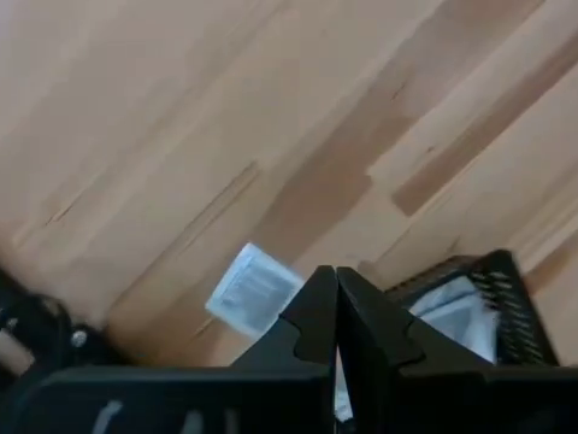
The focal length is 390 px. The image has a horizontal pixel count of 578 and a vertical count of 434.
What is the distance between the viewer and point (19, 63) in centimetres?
25.0

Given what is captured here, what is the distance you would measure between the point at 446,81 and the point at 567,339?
20.7 cm

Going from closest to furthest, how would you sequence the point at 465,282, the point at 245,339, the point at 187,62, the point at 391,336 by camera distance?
the point at 391,336 < the point at 465,282 < the point at 187,62 < the point at 245,339

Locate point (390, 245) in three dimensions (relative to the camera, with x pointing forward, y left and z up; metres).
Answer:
(0.266, -0.070, -0.020)

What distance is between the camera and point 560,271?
10.53 inches

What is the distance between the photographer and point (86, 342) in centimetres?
25.9

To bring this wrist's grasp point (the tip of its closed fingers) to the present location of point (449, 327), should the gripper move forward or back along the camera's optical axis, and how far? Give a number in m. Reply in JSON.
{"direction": "forward", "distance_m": 0.122}

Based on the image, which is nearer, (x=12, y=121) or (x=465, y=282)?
(x=465, y=282)

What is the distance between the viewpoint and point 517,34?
0.798ft

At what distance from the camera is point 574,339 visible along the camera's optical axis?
275mm

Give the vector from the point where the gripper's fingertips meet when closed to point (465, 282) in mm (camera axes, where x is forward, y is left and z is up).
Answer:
(119, -91, -19)

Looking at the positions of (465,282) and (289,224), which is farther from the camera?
(289,224)

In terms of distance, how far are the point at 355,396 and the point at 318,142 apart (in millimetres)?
195

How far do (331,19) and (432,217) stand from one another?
14.4 cm

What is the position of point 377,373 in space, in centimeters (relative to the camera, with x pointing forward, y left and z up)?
(6.6, -1.5, -2.7)

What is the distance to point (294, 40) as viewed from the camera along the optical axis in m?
0.25

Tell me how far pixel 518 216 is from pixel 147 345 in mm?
275

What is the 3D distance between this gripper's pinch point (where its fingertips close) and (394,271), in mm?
172

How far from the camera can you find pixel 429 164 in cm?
25.7

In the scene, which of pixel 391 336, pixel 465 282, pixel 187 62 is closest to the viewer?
pixel 391 336

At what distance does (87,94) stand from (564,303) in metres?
0.36

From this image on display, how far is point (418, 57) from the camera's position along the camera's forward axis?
0.809 feet

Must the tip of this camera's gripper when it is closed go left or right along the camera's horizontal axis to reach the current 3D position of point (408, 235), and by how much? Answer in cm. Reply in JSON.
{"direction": "right", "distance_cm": 6.8}

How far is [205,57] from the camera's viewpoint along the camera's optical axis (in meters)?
0.25

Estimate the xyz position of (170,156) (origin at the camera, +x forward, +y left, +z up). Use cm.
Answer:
(25.8, 7.7, 4.0)

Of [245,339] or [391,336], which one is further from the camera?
[245,339]

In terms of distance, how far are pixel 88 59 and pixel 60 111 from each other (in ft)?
0.12
